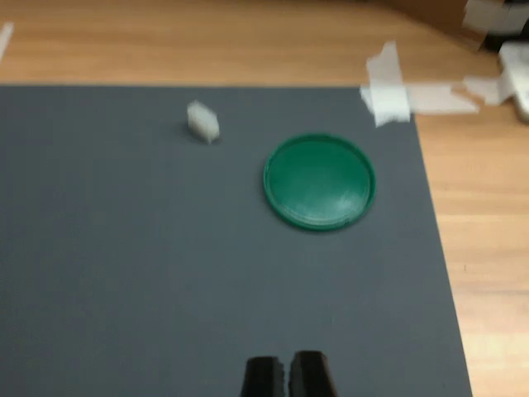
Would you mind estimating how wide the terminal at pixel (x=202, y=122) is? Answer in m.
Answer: Probably around 0.032 metres.
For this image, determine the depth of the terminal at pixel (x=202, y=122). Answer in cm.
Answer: It's about 39.7 centimetres away.
